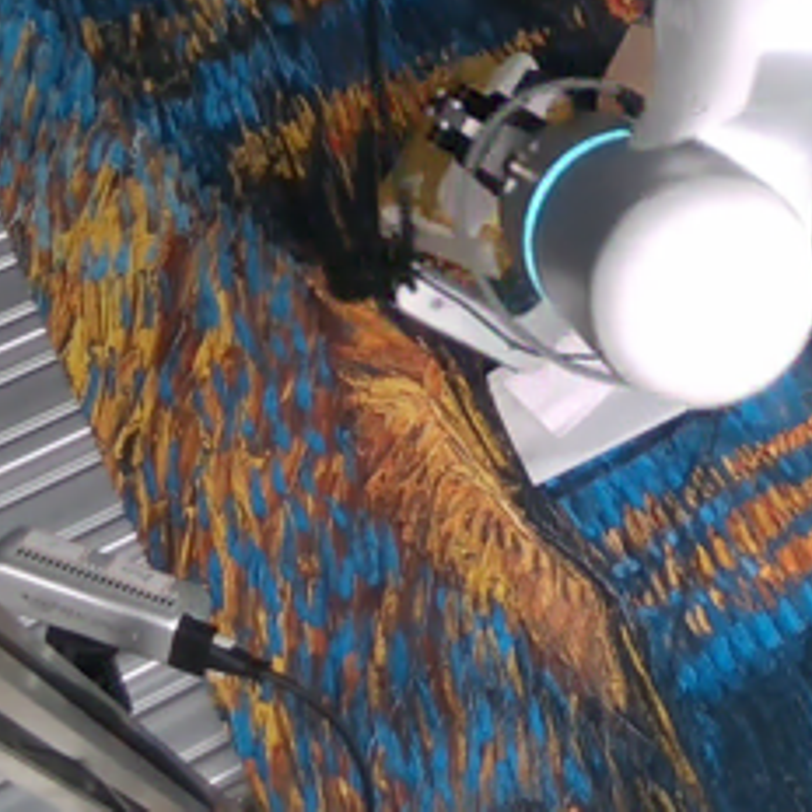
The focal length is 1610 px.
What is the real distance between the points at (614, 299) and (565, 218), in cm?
8.9
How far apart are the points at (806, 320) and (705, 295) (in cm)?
4.2
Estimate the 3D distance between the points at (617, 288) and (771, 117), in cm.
9.1
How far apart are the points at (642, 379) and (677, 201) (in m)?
0.070
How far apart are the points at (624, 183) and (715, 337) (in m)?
0.096
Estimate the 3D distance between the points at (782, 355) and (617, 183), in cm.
11.3
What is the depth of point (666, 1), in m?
0.662
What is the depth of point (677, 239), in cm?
59.8
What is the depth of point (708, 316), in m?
0.593
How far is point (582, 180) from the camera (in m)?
0.706
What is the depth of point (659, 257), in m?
0.598
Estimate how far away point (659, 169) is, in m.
0.643
